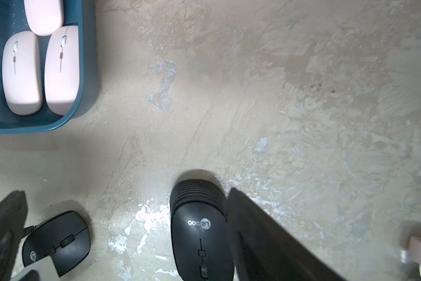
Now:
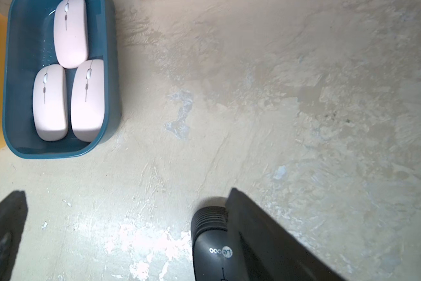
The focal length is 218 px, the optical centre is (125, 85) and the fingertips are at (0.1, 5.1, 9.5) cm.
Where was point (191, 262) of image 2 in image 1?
[169, 234]
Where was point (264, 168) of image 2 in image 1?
[246, 140]
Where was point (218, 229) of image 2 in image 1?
[198, 201]
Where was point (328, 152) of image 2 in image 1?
[311, 123]
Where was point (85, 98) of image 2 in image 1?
[59, 68]
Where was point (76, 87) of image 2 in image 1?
[49, 56]
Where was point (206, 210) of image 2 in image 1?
[186, 182]
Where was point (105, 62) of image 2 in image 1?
[80, 29]
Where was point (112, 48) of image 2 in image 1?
[90, 13]
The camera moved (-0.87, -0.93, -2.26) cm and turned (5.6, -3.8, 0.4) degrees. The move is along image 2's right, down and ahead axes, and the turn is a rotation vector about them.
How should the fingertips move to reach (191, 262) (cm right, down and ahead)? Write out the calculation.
Same point in image 1: (169, 234)
Lens distortion: small
Corrected for the turn = (169, 234) rotated by (-5.6, 3.8, -0.4) degrees = (190, 270)
Disparity in y = 270 - 262 = 8 px, too small to triangulate
Depth by eye ≈ 24.8 cm
Right of the camera ≈ 7.5 cm
Down from the camera ≈ 18.8 cm
Offset = (right, down, depth) - fingertips = (7.5, 18.8, 24.8) - (0.1, 5.1, 9.5) = (7.4, 13.7, 15.3) cm
Between the fingers? no
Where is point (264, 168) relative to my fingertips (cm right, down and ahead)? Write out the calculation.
Same point in image 1: (246, 140)
Lens distortion: small
Corrected for the turn = (246, 140) rotated by (-5.6, 3.8, -0.4) degrees = (270, 165)
Disparity in x = 270 - 264 = 6 px, too small to triangulate
Depth by eye ≈ 23.8 cm
Right of the camera ≈ 15.2 cm
Down from the camera ≈ 8.5 cm
Offset = (right, down, depth) - fingertips = (15.2, 8.5, 23.8) - (0.1, 5.1, 9.5) = (15.1, 3.4, 14.3) cm
Between the fingers? no
